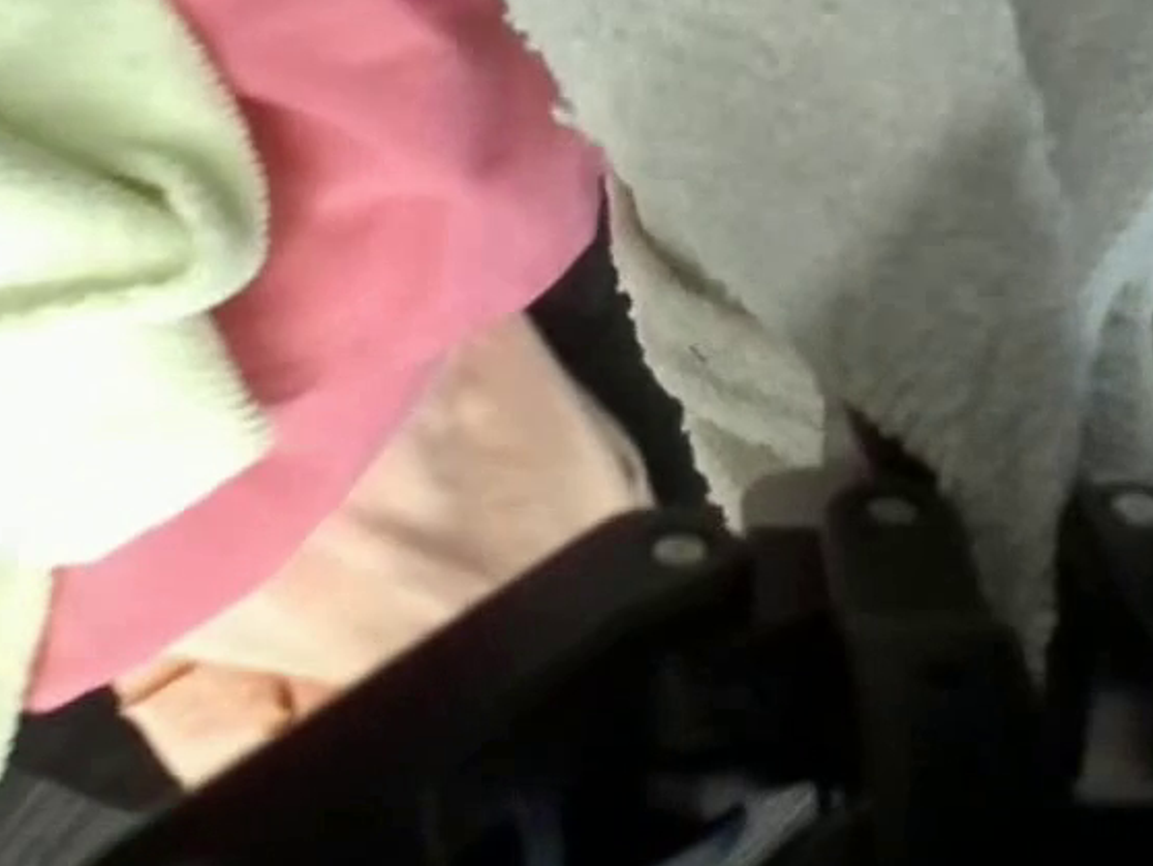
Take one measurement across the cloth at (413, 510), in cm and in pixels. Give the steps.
Real size: about 13.9 cm
Endpoints: (120, 695), (589, 401)
Size in the image = sqrt((589 - 120)^2 + (695 - 401)^2) = 554 px
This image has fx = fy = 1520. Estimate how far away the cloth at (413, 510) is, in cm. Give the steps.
Distance from the camera = focal length * real size / size in the image = 1520 * 13.9 / 554 = 38.1 cm
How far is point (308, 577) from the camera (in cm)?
34.2
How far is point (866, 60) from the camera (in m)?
0.148
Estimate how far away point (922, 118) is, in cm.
14.6
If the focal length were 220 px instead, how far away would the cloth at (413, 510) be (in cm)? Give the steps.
Distance from the camera = focal length * real size / size in the image = 220 * 13.9 / 554 = 5.5 cm
